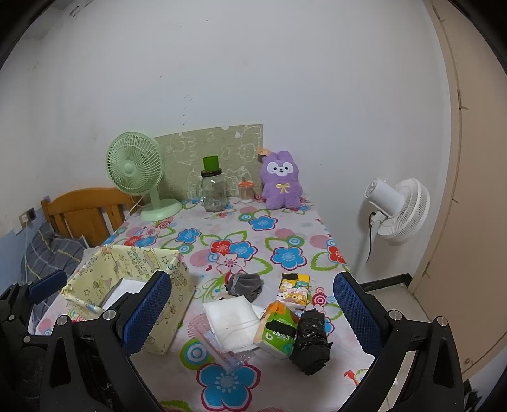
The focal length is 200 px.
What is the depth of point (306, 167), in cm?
74.0
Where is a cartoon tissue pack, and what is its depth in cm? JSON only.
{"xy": [295, 290], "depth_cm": 30.6}
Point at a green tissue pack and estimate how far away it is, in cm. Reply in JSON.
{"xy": [279, 331], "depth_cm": 22.8}
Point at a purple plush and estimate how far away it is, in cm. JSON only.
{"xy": [282, 181], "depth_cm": 63.8}
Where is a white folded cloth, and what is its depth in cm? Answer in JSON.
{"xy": [231, 320], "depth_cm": 24.3}
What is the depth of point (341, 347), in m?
0.218
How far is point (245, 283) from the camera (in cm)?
32.1
